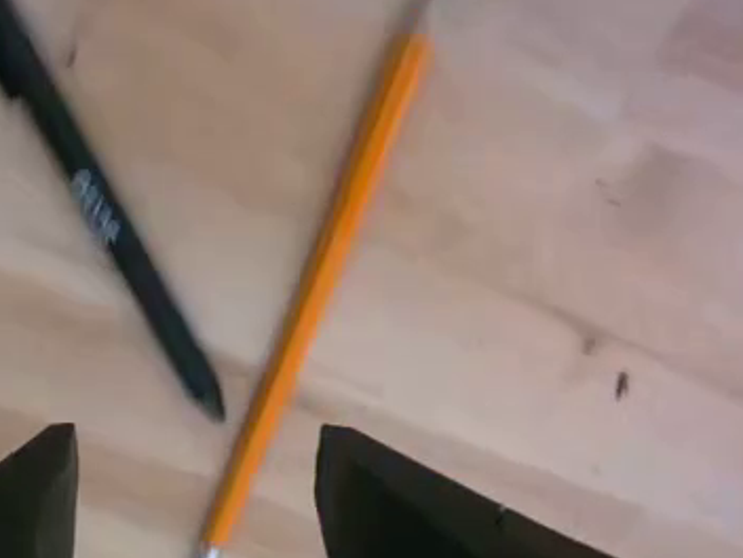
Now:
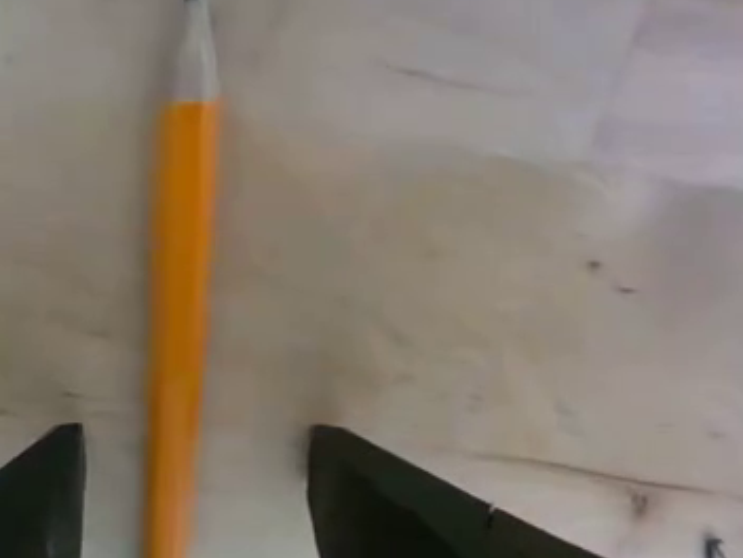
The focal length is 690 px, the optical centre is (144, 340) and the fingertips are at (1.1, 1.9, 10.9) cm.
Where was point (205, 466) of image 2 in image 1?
[351, 264]
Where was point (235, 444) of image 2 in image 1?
[377, 253]
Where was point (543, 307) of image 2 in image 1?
[565, 202]
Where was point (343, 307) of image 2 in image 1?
[453, 178]
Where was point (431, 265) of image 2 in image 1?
[512, 161]
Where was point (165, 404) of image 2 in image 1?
[340, 226]
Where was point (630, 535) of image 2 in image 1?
[576, 362]
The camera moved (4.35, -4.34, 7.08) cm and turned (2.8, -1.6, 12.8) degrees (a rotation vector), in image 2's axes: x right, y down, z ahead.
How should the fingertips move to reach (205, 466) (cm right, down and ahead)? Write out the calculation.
Same point in image 1: (351, 264)
Lens distortion: small
Corrected for the turn = (351, 264) rotated by (-2.8, 1.6, -12.8) degrees = (352, 251)
Shift in y = 251 − 466 = -215 px
Pixels from centre = 251 − 340 = -89 px
Depth = (focal length × move down − pixels from centre × move ahead) / shift = (690 × (-4.34) − (-89) × 7.08) / (-215) = (-2994.6 − (-630.12)) / (-215) = -2364.48 / (-215) = 11.0 cm
Right of the camera = (x − centre x) × depth / focal length = (205 − 144) × 11.0 / 690 = 1.0 cm
Down from the camera = (y − centre y) × depth / focal length = (466 − 340) × 11.0 / 690 = 2.0 cm
Offset = (right, down, depth) − fingertips = (1.0, 2.0, 11.0) − (1.1, 1.9, 10.9) = (-0.1, 0.1, 0.1) cm
Would the fingertips close on that exact spot? yes
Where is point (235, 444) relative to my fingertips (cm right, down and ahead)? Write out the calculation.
Same point in image 1: (377, 253)
Lens distortion: small
Corrected for the turn = (377, 253) rotated by (-2.8, 1.6, -12.8) degrees = (375, 235)
Shift in y = 235 − 444 = -209 px
Pixels from centre = 235 − 340 = -105 px
Depth = (focal length × move down − pixels from centre × move ahead) / shift = (690 × (-4.34) − (-105) × 7.08) / (-209) = (-2994.6 − (-743.4)) / (-209) = -2251.2 / (-209) = 10.8 cm
Right of the camera = (x − centre x) × depth / focal length = (235 − 144) × 10.8 / 690 = 1.4 cm
Down from the camera = (y − centre y) × depth / focal length = (444 − 340) × 10.8 / 690 = 1.6 cm
Offset = (right, down, depth) − fingertips = (1.4, 1.6, 10.8) − (1.1, 1.9, 10.9) = (0.3, -0.3, -0.1) cm
Would the fingertips close on that exact spot? yes
